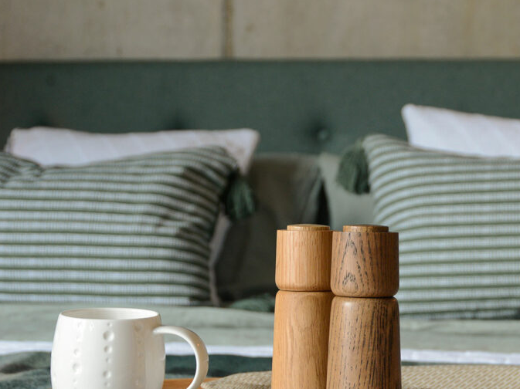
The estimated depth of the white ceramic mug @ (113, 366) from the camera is 0.869 metres.
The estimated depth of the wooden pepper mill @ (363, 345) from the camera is 0.800 metres.
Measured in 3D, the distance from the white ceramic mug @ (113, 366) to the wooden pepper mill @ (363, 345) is 0.208 metres.
